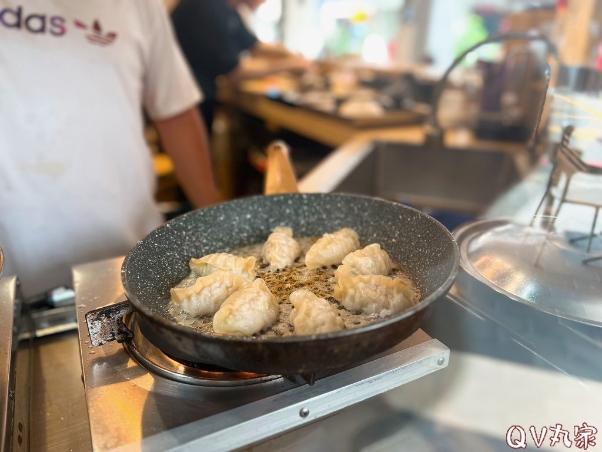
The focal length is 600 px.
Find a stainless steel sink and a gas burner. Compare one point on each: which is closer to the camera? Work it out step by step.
Stainless steel sink: at (430, 176), depth: about 144.1 cm
Gas burner: at (184, 366), depth: about 50.2 cm
Depths: 50.2 < 144.1
Closer: gas burner
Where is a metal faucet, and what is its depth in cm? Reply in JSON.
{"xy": [441, 85], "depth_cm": 99.2}
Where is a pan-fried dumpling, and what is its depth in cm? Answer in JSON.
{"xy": [375, 294], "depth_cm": 52.2}
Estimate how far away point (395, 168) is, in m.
1.462
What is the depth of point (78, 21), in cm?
81.7
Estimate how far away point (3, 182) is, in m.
0.789
